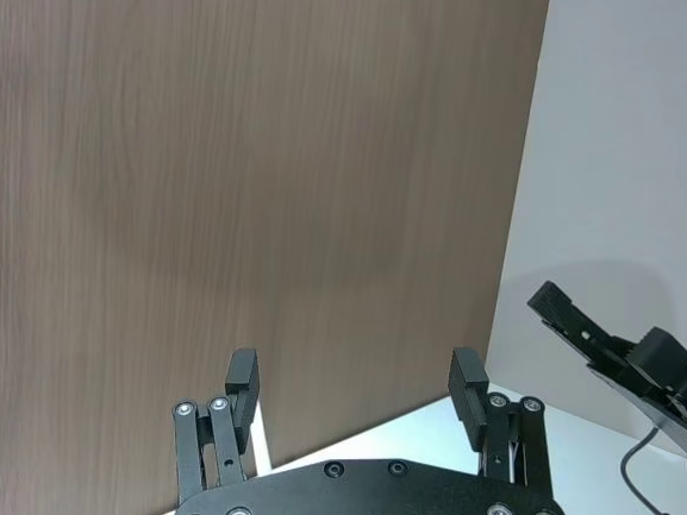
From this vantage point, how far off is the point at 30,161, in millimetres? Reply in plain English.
Looking through the camera, the point at 30,161 is about 290 mm away.
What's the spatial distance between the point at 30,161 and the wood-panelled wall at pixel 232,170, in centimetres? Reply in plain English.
As the crow flies, the point at 30,161 to the wood-panelled wall at pixel 232,170 is 14.9 cm.
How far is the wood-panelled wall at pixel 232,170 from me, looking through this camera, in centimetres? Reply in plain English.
Looking through the camera, the wood-panelled wall at pixel 232,170 is about 39.8 cm away.
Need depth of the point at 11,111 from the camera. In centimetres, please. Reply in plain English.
In this image, the depth of the point at 11,111 is roughly 27.8 cm.
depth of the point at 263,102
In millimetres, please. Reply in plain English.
From the viewpoint of this photo, the point at 263,102 is 407 mm away.
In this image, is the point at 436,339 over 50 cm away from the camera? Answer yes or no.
yes
